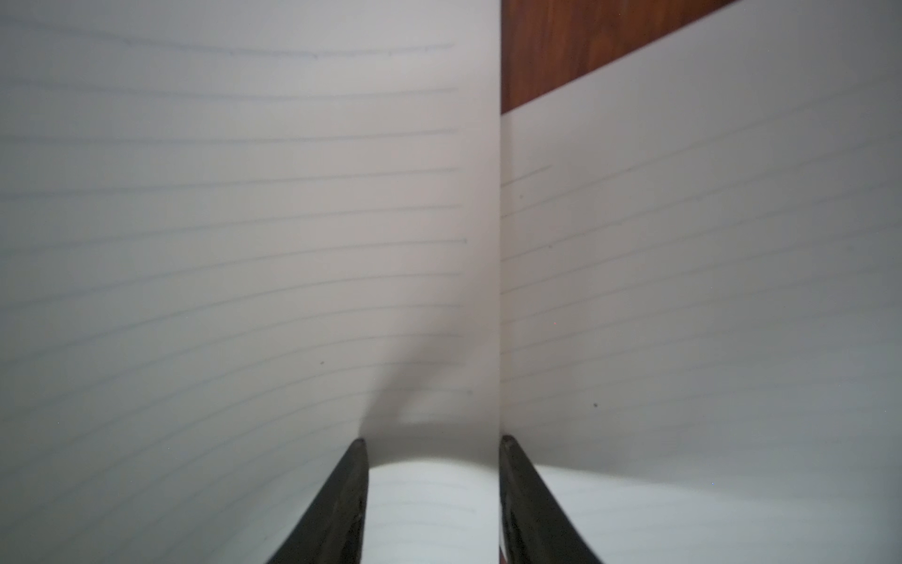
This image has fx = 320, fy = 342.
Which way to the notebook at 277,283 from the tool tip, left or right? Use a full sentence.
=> The lateral correction needed for the notebook at 277,283 is to the left.
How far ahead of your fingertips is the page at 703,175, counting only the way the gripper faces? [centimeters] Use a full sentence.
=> The approach depth from the fingertips to the page at 703,175 is about 0.9 cm.
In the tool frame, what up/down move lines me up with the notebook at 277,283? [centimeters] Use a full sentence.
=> The gripper's vertical error to the notebook at 277,283, expressed in its own frame, is 4.9 cm up.
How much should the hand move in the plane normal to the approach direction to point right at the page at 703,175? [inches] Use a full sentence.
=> Aligning the claw with the page at 703,175 in the gripper frame takes 2.2 in to the right and 3.0 in up.
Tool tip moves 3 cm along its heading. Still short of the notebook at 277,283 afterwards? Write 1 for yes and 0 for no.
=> 0
